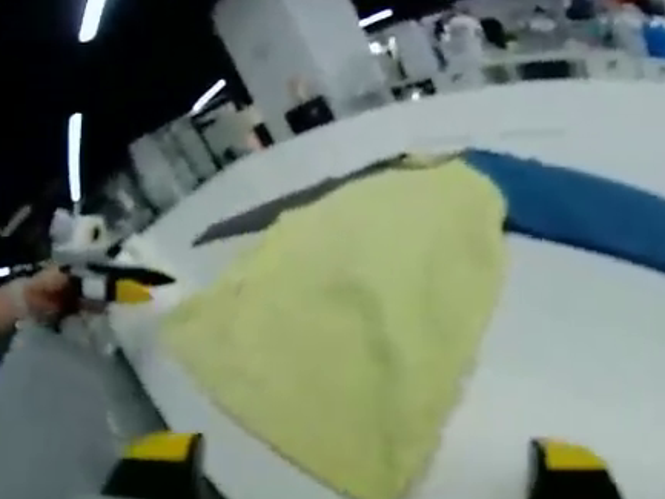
### Give me the range from the camera to the surface at (358, 310). Report lengths in cm. No need to be exact.
~24 cm.

### Give me the depth of the surface at (358, 277). Report lengths in cm. No need to be exact.
~27 cm.

### which one is more distant the surface at (241, 72) or the surface at (398, 163)
The surface at (241, 72).

### Estimate the camera's range to the surface at (237, 43). Report lengths in cm. No need to be exact.
~282 cm.

### Determine whether the surface at (221, 26) is positioned at a distance of less than 100 cm from the camera.
No.

